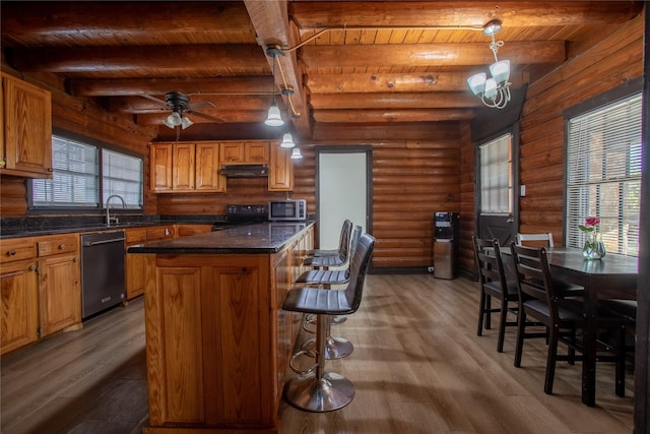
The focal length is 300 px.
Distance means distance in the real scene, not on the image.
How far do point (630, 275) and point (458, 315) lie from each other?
1717mm

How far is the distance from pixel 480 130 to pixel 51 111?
5.43 meters

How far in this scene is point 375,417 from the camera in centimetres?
166

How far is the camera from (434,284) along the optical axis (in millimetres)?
4629

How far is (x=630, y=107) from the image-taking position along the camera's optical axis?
2.38 m

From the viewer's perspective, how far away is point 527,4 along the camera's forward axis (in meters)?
2.36

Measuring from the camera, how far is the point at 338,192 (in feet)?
20.1

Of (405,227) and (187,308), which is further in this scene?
(405,227)

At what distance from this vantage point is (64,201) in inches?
142

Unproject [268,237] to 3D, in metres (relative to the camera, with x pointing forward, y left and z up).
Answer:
(1.98, 0.37, -0.14)

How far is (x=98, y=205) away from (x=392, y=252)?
4615mm

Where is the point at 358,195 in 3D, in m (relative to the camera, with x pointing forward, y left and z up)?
(6.09, -0.67, 0.44)

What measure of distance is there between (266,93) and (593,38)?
131 inches

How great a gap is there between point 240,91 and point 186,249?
2.85 meters

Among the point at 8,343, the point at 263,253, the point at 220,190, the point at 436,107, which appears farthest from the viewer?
the point at 220,190

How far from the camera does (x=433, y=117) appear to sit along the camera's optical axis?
4797 mm

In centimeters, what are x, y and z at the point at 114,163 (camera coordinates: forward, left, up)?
(448, 317, 81)

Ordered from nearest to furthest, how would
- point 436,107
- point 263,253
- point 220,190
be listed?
point 263,253 < point 436,107 < point 220,190

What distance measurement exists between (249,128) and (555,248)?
4.84 m

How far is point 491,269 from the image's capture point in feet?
9.09

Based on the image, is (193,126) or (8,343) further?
(193,126)

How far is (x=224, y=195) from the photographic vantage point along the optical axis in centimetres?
552

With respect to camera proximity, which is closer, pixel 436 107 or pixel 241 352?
pixel 241 352
